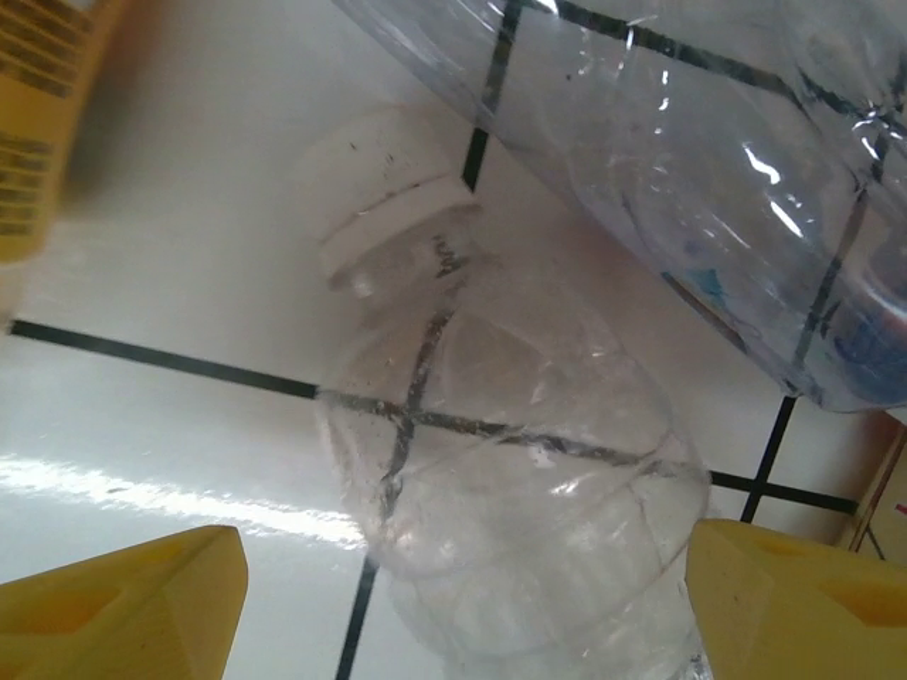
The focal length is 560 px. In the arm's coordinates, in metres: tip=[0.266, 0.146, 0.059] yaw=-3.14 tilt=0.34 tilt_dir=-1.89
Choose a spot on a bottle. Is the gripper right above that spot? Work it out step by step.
Bottle: pixel (527, 489)
Where the gripper would land: (442, 456)
Gap right in the picture ≈ 0.022 m
Gap up in the picture ≈ -0.010 m
Picture right, in the arm's axes = (cos(yaw), sin(yaw)) = (cos(-3.14), sin(-3.14)) = (-1.000, -0.002)
Picture up, in the arm's axes = (-sin(yaw), cos(yaw)) = (0.002, -1.000)
Move = gap right × picture right + gap up × picture up = 0.022 × (-1.000, -0.002) + (-0.010) × (0.002, -1.000) = (-0.022, 0.010) m
Target = tip + move = (0.266, 0.146) + (-0.022, 0.010) = (0.244, 0.156) m
Length of the move = √((-0.022)² + 0.010²) = 0.024 m
Lined up (within 0.02 m)? 0.024 ≥ 0.02, so no
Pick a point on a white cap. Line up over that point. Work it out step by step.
White cap: pixel (383, 176)
Where the gripper would land: (442, 456)
Gap right in the picture ≈ -0.012 m
Gap up in the picture ≈ 0.068 m
Picture right, in the arm's axes = (cos(yaw), sin(yaw)) = (cos(-3.14), sin(-3.14)) = (-1.000, -0.002)
Picture up, in the arm's axes = (-sin(yaw), cos(yaw)) = (0.002, -1.000)
Move = gap right × picture right + gap up × picture up = -0.012 × (-1.000, -0.002) + 0.068 × (0.002, -1.000) = (0.012, -0.068) m
Target = tip + move = (0.266, 0.146) + (0.012, -0.068) = (0.278, 0.078) m
Length of the move = √(0.012² + (-0.068)²) = 0.069 m
Lined up already (within 0.02 m)? 0.069 ≥ 0.02, so no
